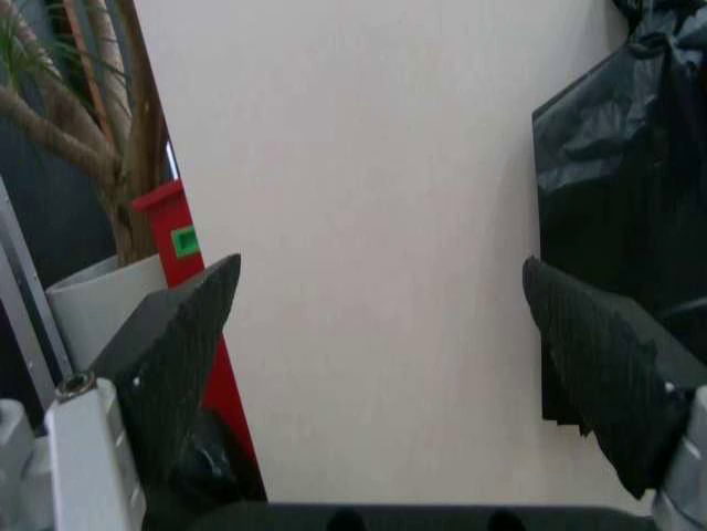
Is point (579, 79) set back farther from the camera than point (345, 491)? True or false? false
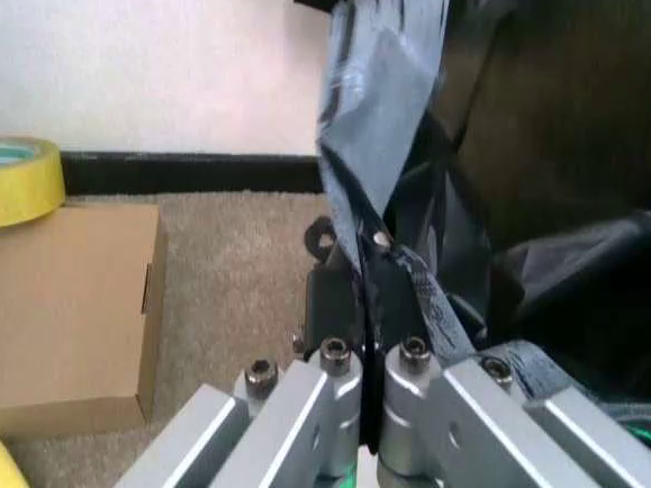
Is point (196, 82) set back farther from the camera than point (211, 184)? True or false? false
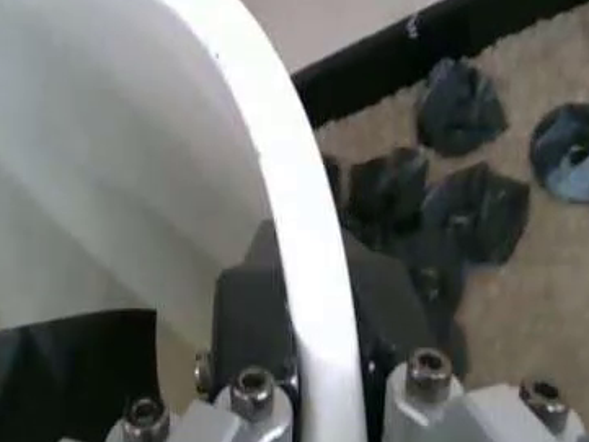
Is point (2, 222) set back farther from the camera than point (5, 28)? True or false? true
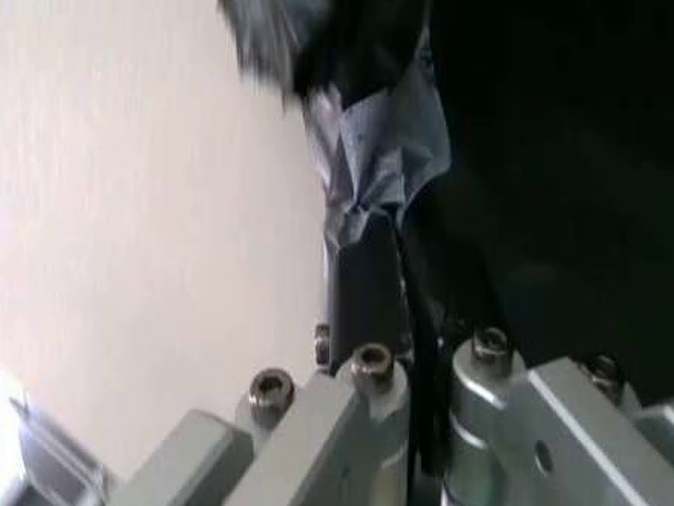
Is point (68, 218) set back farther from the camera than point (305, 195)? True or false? true
